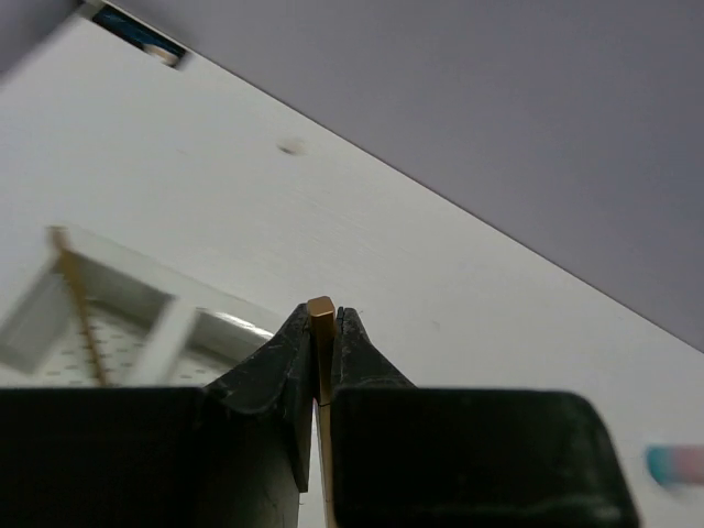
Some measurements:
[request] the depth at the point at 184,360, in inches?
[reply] 14.4 inches
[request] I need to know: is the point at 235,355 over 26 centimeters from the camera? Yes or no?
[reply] yes
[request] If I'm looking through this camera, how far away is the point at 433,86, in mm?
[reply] 438 millimeters
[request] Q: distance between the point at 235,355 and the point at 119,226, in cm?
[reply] 17.6 centimeters
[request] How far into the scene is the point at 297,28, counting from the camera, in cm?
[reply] 43.6 centimeters
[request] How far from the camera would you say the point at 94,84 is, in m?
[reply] 0.447 meters
